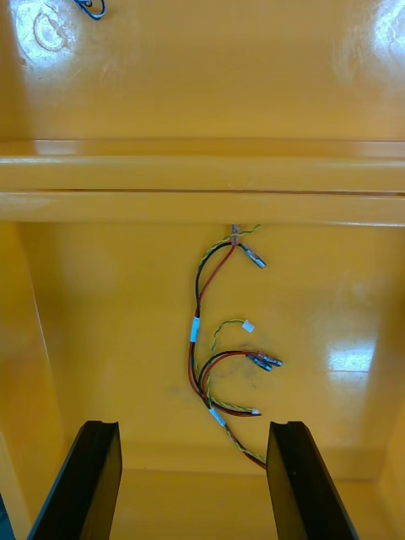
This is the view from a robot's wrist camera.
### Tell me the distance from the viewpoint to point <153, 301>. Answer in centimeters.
approx. 24.6 centimeters

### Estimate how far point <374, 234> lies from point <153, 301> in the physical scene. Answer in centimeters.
approx. 15.9 centimeters

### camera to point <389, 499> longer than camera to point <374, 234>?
yep

